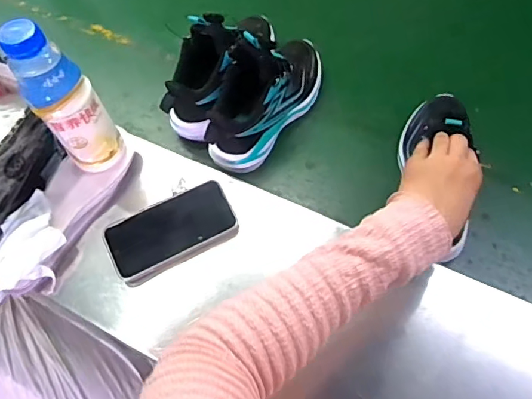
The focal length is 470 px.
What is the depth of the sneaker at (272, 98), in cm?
64.0
